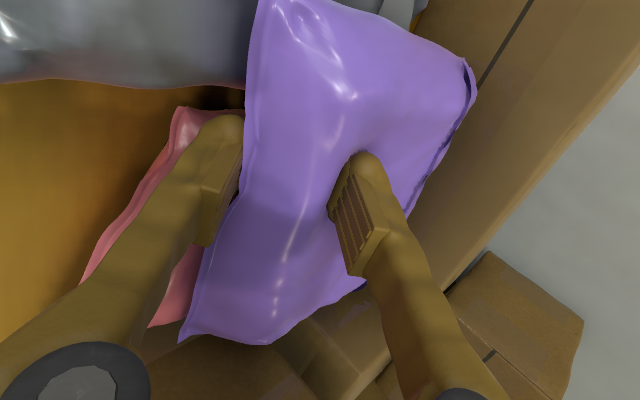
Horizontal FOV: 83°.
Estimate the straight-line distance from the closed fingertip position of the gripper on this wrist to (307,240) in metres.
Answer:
0.027

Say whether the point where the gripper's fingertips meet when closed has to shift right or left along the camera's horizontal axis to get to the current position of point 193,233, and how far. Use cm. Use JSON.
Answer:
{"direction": "left", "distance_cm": 2.4}

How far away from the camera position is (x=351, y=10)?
0.108 meters

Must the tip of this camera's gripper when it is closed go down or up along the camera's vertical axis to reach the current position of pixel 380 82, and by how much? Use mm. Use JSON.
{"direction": "up", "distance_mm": 22}

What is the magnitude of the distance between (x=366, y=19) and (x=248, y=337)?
13.3 centimetres

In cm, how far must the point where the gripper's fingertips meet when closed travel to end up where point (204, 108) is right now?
4.5

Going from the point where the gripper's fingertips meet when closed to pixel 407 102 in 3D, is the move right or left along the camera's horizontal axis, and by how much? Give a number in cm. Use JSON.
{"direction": "right", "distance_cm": 3.9}

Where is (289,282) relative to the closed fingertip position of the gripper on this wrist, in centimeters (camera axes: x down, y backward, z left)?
(4.4, -0.9, 0.2)

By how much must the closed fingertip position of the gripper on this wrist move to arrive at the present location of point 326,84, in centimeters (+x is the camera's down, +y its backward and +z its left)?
(-2.0, 3.5, -1.2)

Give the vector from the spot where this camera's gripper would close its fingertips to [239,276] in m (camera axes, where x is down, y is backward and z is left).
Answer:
(0.041, -0.007, 0.021)

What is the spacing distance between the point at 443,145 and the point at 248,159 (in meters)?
0.107

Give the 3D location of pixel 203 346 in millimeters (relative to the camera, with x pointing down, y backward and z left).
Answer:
(78, -192, 62)

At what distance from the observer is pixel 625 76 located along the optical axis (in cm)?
18.3

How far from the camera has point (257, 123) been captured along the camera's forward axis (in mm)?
110

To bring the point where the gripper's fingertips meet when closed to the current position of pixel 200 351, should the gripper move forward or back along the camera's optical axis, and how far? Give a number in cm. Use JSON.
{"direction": "forward", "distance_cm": 5.4}

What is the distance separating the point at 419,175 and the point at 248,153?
9.6 cm

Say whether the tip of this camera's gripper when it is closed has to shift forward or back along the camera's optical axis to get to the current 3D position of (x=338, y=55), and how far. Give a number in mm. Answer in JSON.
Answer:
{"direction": "back", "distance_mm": 37}

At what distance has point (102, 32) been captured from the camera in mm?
75

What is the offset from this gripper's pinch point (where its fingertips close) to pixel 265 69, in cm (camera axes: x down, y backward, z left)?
(-2.5, 3.5, 0.5)

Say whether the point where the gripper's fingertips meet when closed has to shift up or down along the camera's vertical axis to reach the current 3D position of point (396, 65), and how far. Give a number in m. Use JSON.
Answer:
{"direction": "up", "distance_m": 0.029}
